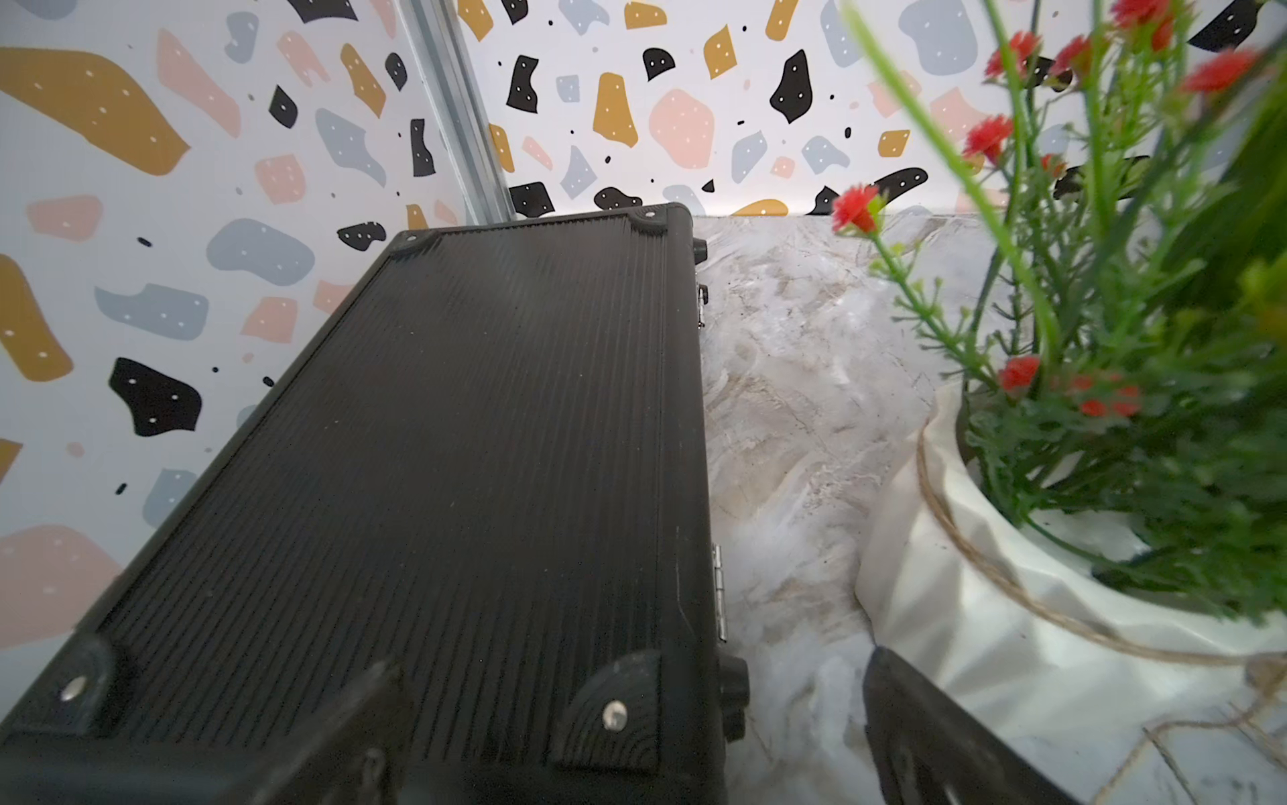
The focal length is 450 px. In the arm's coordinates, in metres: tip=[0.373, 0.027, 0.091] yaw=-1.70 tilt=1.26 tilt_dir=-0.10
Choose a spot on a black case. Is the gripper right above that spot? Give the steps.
Black case: pixel (449, 512)
Going straight down, the gripper lands at: (643, 701)
Error right in the image ≈ -0.064 m
Error up in the image ≈ 0.055 m
Image right, in the arm's axes = (cos(yaw), sin(yaw)) = (cos(-1.70), sin(-1.70)) = (-0.129, -0.992)
Image up, in the arm's axes = (-sin(yaw), cos(yaw)) = (0.992, -0.129)
Move = error right · image right + error up · image up = -0.064 · (-0.129, -0.992) + 0.055 · (0.992, -0.129) = (0.063, 0.056) m
New position = tip + move = (0.373, 0.027) + (0.063, 0.056) = (0.436, 0.083) m
Length of the move = √(0.063² + 0.056²) = 0.084 m
Lined up (within 0.02 m)? 0.084 ≥ 0.02, so no
